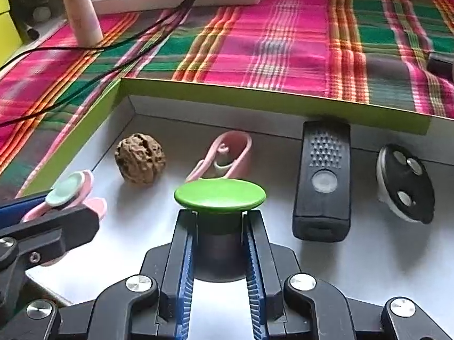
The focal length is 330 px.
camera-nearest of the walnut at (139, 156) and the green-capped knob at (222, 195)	green-capped knob
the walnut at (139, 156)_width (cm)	3
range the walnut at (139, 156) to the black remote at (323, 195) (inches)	4
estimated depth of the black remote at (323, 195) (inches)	6
